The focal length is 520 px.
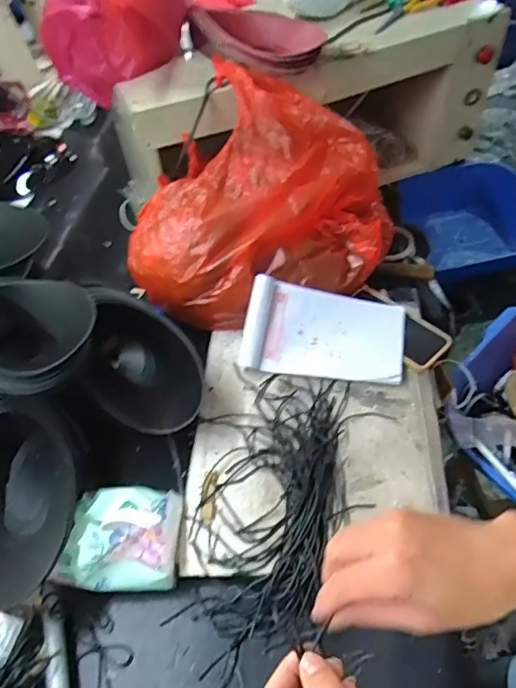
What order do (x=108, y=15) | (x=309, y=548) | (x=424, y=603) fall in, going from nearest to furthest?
(x=424, y=603) < (x=309, y=548) < (x=108, y=15)

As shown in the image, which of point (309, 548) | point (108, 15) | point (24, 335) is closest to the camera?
point (309, 548)

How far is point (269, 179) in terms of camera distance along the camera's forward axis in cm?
71.5

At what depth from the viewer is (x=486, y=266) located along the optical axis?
162.2cm

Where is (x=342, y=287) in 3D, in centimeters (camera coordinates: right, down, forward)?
(12.5, -8.3, 76.1)

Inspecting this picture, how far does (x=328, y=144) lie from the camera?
776 mm

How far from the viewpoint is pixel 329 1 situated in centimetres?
94.9

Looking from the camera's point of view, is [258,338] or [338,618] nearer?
[338,618]

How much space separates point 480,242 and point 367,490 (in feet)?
5.15

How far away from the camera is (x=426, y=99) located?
956 mm

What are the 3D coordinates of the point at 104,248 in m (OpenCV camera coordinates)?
(-0.285, -0.178, 0.958)

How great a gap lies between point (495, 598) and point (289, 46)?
2.768 feet

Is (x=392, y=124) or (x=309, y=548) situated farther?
(x=392, y=124)

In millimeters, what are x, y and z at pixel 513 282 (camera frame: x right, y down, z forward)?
(785, -189, 1582)

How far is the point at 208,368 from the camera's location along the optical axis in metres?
0.75

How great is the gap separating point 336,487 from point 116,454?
0.30 meters

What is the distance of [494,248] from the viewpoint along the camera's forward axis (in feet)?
6.19

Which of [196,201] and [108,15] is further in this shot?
[108,15]

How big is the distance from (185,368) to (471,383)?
0.48m

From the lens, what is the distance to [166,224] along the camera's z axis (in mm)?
713

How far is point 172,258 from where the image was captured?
0.71m

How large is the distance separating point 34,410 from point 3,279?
8.37 inches

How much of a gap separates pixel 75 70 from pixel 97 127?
11.84 inches
